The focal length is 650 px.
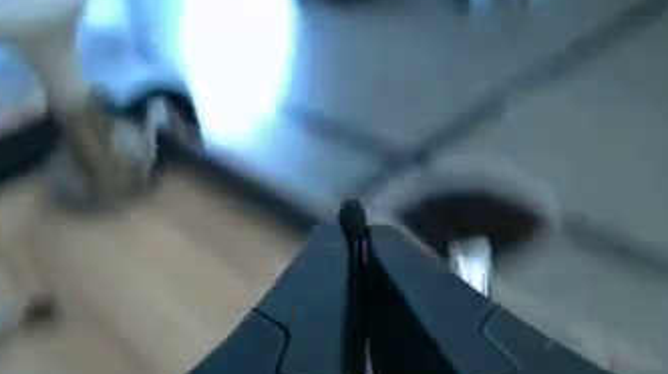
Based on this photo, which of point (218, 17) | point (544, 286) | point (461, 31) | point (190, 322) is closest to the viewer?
point (190, 322)

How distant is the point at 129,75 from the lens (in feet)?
9.57

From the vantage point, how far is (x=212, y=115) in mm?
2504

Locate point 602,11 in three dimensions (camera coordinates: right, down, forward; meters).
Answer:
(1.230, -0.811, 3.012)

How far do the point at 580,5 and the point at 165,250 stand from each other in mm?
3057

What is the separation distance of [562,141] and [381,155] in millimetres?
578

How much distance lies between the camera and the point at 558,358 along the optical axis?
0.07 metres

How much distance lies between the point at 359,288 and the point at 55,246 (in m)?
0.43

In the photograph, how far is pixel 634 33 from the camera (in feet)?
9.06

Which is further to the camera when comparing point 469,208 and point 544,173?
point 544,173

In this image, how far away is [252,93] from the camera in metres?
2.64

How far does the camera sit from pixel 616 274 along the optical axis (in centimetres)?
161.2

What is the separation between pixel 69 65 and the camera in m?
0.48

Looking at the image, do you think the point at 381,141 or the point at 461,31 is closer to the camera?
the point at 381,141

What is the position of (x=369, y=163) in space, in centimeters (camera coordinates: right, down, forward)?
(11.1, -7.7, 212.8)

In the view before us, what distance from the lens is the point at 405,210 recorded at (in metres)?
0.28

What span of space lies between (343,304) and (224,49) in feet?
10.21
